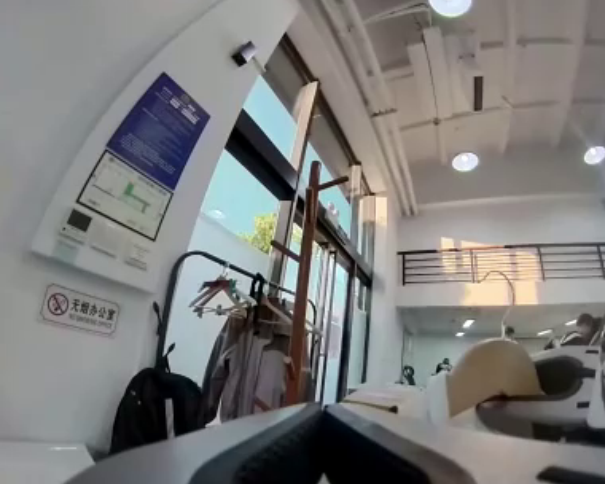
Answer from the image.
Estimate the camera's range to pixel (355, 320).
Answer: approx. 347.4 centimeters
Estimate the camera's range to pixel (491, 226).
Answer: approx. 447.4 centimeters
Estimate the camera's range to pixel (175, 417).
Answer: approx. 60.9 centimeters
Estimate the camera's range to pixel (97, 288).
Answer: approx. 63.7 centimeters
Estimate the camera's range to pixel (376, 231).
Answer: approx. 460.6 centimeters
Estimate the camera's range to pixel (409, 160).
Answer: approx. 525.8 centimeters
